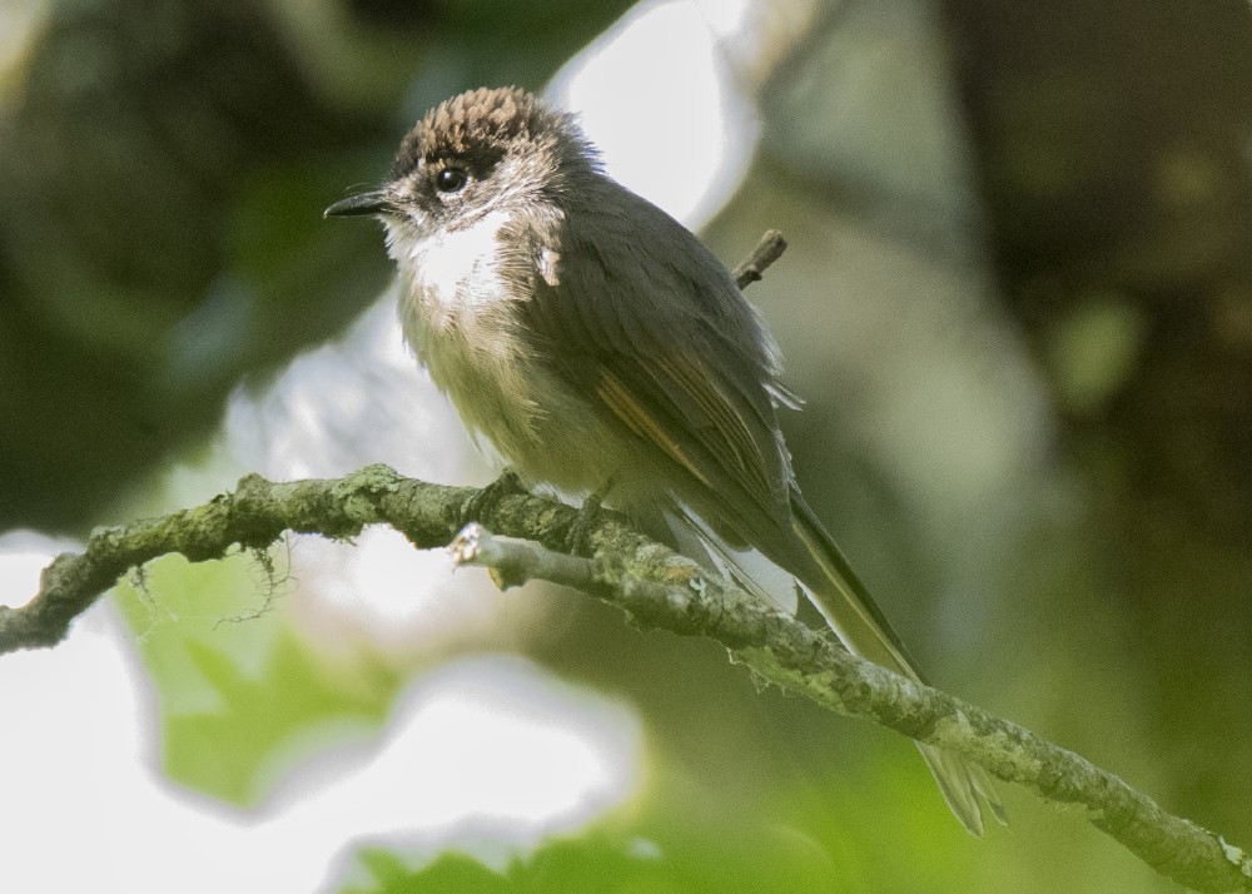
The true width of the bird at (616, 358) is 43 mm.
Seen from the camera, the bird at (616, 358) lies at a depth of 265 mm.
